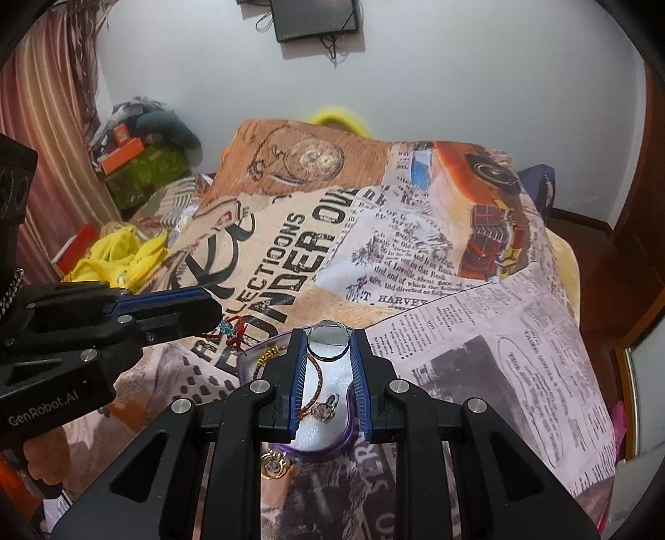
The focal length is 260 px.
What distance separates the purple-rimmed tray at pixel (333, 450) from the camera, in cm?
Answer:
Maybe 12.6cm.
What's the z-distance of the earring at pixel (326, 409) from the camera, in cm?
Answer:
15.2cm, roughly.
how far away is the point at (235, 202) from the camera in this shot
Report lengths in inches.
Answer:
Somewhere near 18.3in.
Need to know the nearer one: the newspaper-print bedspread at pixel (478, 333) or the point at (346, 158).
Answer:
The newspaper-print bedspread at pixel (478, 333), by the look of it.
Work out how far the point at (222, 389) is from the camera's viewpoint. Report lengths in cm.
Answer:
It's roughly 18.4cm from the lens.
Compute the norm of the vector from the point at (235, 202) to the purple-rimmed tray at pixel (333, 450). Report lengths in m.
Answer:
It comes to 0.453m.
